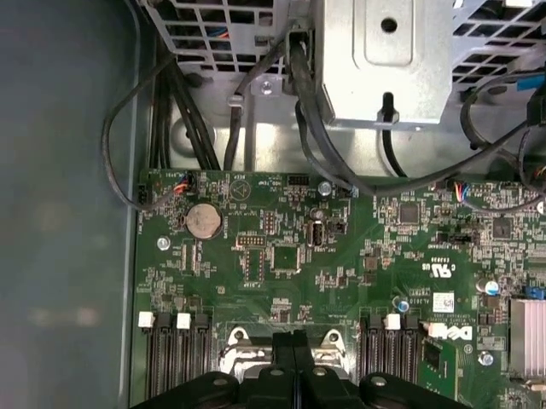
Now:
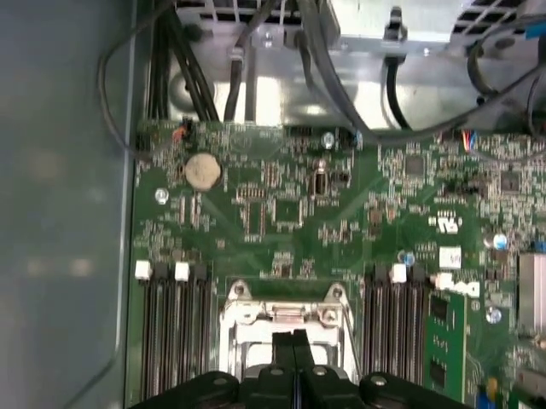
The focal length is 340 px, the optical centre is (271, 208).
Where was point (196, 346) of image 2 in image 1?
hidden
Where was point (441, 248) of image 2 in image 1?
[435, 293]
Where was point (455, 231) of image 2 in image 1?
[448, 276]
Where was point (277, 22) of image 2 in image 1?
[276, 72]
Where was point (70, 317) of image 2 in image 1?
[77, 377]
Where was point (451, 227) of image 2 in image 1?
[445, 272]
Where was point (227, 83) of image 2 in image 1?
[227, 129]
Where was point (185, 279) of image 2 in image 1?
[187, 327]
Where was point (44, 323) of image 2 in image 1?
[53, 390]
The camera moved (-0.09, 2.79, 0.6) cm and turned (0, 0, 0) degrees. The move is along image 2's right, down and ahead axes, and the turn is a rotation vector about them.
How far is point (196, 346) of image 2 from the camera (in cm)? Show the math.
Match in image 1: hidden, so can't triangulate
Estimated depth ≈ 18.9 cm
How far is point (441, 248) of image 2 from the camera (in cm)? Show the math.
Match in image 1: (435, 293)
Lens distortion: small
Without the rotation = (435, 293) rotated by (0, 0, 0) degrees = (435, 293)
Parallax in y = 293 − 248 = 45 px
Pixels from centre = 293 − 208 = 85 px
Depth = (focal length × move down − pixels from centre × move ahead) ÷ parallax = (340 × 2.79 − 85 × 0.6) ÷ 45 = (948.6 − 51) ÷ 45 = 897.6 ÷ 45 = 19.9 cm
